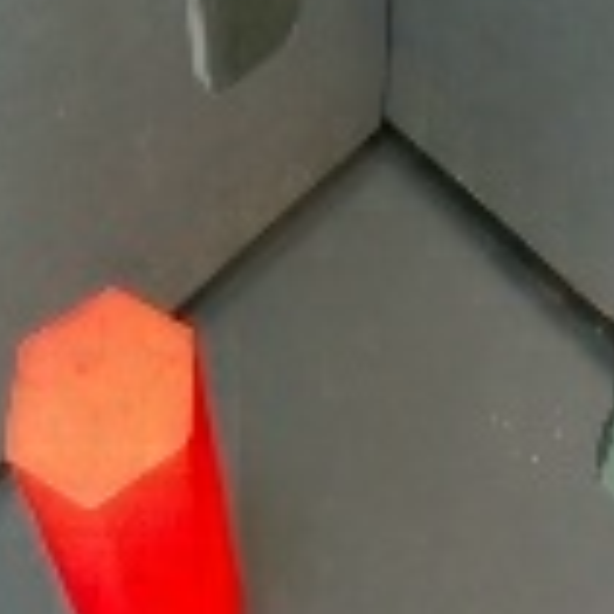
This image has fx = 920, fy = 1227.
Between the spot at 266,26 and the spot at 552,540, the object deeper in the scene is the spot at 552,540.
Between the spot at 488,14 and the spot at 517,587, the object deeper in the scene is the spot at 488,14.
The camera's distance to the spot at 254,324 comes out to 0.369 metres.
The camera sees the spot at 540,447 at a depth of 0.333 metres.
